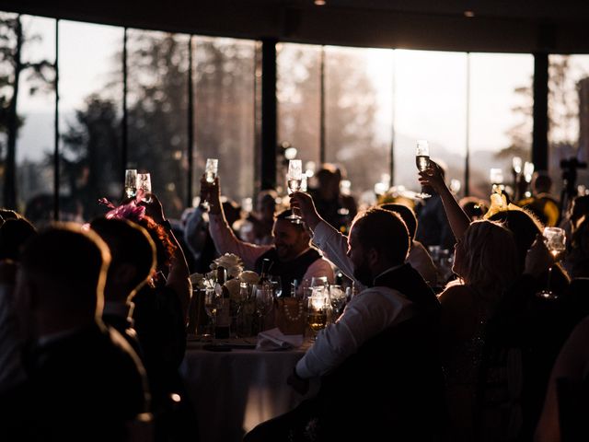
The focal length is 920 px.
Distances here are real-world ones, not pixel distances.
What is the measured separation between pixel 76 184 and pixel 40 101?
1.53 m

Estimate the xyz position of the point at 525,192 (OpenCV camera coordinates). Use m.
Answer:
(2.27, -0.28, 9.01)

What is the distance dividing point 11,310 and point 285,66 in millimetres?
11413

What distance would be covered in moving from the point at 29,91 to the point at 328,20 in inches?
168

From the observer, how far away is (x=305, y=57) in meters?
14.0

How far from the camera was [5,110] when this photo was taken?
12.1 metres

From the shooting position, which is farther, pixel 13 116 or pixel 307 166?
pixel 307 166

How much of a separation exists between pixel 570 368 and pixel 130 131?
37.8 feet

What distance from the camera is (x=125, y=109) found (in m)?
13.3

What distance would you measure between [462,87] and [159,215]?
10.9 m

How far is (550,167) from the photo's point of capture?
14945 mm

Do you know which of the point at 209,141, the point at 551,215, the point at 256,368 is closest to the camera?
the point at 256,368

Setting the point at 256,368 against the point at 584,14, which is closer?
the point at 256,368

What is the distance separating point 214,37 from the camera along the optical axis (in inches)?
536

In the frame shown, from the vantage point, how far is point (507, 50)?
1435 cm

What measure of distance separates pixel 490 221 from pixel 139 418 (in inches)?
99.1

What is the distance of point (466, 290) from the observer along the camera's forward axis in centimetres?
410

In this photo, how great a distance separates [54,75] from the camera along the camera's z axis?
12375 mm

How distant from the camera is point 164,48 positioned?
44.1 ft

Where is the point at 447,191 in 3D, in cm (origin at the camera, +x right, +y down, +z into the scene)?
(82, -16, 488)

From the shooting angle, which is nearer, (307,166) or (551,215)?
(551,215)

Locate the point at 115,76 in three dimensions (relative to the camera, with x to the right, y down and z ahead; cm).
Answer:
(-257, -207, 1315)

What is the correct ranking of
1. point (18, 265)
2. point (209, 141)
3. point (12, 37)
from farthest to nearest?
1. point (209, 141)
2. point (12, 37)
3. point (18, 265)
